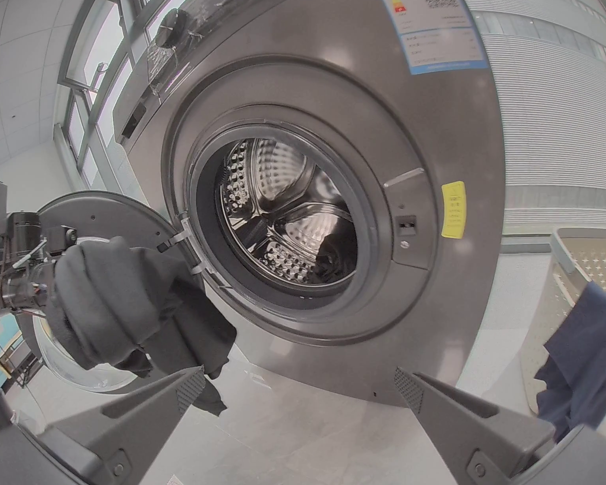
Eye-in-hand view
Can you tell how far the spot at pixel [252, 326] is from the camera?
[1] 16cm
[2] 32cm
[3] 23cm
[4] 44cm

4

From the camera's viewpoint, is the spot at pixel [300, 368] closer in than the spot at pixel [325, 323]?
[1] Yes
[2] No

2

what depth is the spot at pixel [401, 260] at
[1] 5cm
[2] 10cm
[3] 22cm
[4] 2cm

3

From where the camera stands, is the spot at pixel [363, 250] or the spot at pixel [324, 285] closer?
[1] the spot at pixel [363, 250]
[2] the spot at pixel [324, 285]

1

What's the distance from my viewpoint to the spot at pixel [450, 175]?
[1] 38cm
[2] 15cm
[3] 10cm
[4] 24cm

2

